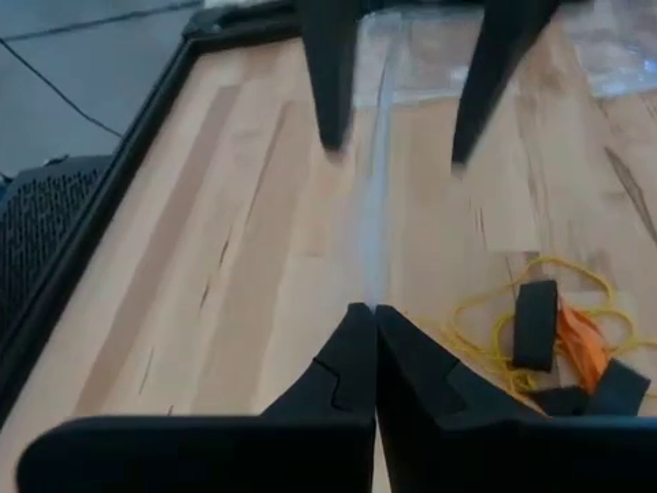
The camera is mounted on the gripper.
please estimate depth for the spot at pixel (594, 327)
[A] 0.24 m
[B] 0.15 m
-> A
The spot at pixel (522, 247) — depth?
[A] 0.29 m
[B] 0.54 m
-> A
Ranking the spot at pixel (539, 118) and the spot at pixel (616, 206) by distance from the camera, which comes out farther?
[A] the spot at pixel (539, 118)
[B] the spot at pixel (616, 206)
-> A
In terms of distance to the camera, which is greater: the spot at pixel (423, 76) or the spot at pixel (13, 147)?
[A] the spot at pixel (423, 76)
[B] the spot at pixel (13, 147)
-> B
